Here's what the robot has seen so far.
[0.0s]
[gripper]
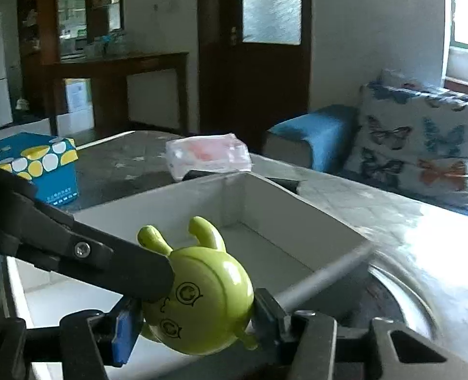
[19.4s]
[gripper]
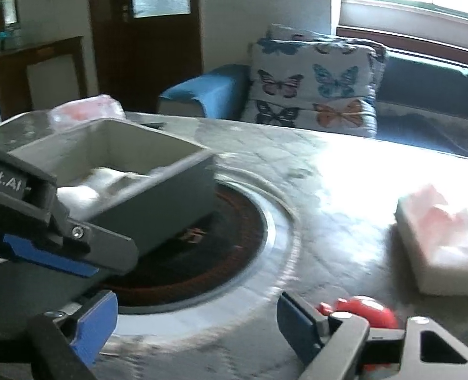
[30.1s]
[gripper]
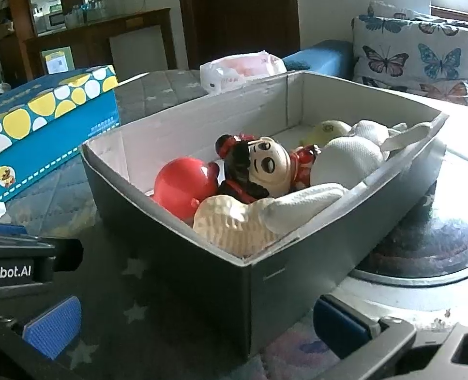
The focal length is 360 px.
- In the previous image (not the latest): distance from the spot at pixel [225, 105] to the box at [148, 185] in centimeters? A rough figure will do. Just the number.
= 129
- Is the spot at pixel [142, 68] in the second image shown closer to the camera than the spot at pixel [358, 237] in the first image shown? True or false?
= False.
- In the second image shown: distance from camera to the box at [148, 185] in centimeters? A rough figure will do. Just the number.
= 29
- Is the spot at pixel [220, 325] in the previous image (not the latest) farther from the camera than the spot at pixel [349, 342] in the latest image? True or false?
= True.
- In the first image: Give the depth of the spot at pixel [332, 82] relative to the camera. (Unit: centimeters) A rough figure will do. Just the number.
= 196
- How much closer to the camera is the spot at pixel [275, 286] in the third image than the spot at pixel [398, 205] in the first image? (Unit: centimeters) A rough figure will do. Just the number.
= 36
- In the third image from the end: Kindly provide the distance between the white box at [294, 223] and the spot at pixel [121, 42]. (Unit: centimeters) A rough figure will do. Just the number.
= 260
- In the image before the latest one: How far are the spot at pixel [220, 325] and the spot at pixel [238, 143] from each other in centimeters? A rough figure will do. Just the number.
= 35
